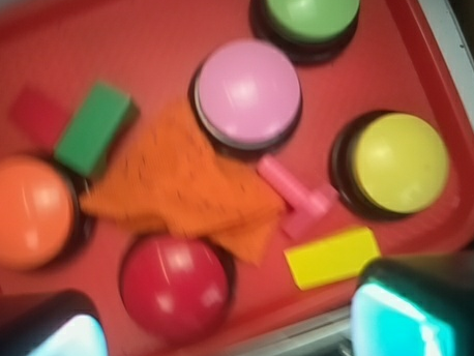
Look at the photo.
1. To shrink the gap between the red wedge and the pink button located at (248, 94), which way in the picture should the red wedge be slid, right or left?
Right.
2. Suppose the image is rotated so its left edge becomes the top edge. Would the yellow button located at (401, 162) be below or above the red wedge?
Below.
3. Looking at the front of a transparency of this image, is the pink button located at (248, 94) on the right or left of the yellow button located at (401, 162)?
Left.
